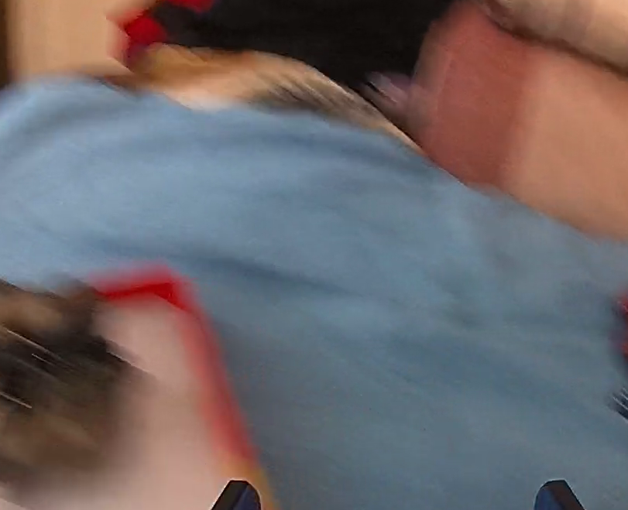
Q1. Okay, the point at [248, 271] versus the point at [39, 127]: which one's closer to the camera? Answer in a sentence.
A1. The point at [248, 271] is in front.

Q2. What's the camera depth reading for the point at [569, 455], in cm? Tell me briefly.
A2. Depth: 20.6 centimetres.

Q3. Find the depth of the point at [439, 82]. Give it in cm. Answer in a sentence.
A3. Its depth is about 50.6 centimetres.

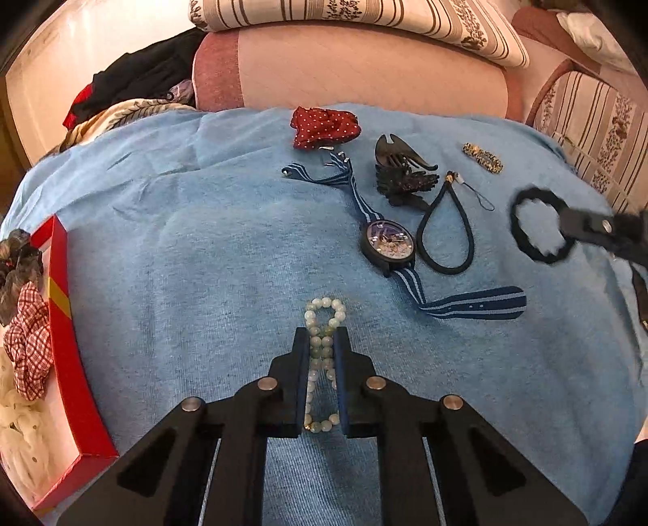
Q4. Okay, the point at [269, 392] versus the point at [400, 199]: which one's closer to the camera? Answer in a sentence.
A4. The point at [269, 392] is in front.

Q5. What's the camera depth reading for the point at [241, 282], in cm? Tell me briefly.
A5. Depth: 14.9 centimetres.

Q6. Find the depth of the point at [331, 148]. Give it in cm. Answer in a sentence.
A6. Its depth is about 21.0 centimetres.

